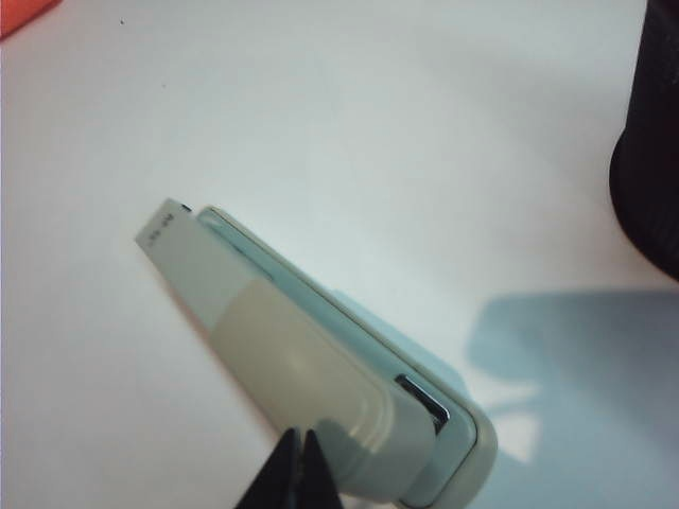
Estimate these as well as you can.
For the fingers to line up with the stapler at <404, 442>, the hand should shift 23 mm to the right.
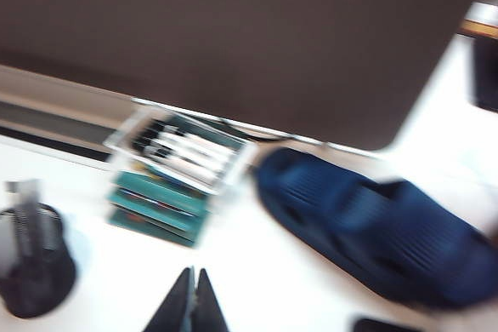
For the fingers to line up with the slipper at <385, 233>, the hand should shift 175 mm to the right.
